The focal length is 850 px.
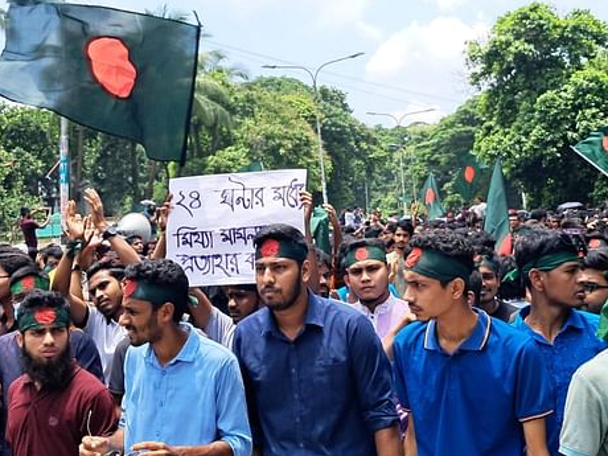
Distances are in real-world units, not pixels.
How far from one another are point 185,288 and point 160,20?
8.28 feet

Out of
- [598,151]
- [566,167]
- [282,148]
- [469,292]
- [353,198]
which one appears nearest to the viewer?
[469,292]

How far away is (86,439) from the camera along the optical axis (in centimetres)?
334

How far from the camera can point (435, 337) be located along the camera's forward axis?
10.8ft

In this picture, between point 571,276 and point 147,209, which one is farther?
point 147,209

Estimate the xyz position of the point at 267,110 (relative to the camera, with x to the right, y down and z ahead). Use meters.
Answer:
(-2.02, -6.59, 47.27)

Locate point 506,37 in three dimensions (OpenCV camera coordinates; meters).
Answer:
(8.03, -7.53, 32.88)

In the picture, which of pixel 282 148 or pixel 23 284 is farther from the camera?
pixel 282 148

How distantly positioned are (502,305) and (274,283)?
2542 mm

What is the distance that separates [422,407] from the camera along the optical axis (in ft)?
10.7

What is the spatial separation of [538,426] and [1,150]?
32.5m

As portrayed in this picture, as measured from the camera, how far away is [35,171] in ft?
123

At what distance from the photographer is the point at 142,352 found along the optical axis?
3709 mm

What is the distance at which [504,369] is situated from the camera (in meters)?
3.12

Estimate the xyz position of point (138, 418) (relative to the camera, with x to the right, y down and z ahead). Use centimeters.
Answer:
(-68, 78, 358)

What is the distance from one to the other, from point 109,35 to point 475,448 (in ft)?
12.6

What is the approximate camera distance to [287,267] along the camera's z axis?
3572 mm

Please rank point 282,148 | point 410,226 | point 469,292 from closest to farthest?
point 469,292
point 410,226
point 282,148

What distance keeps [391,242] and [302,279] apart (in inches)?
226

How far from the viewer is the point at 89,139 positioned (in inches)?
1701

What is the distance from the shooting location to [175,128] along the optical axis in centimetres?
563

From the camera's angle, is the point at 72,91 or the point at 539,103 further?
the point at 539,103

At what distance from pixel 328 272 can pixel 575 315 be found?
3.95 m
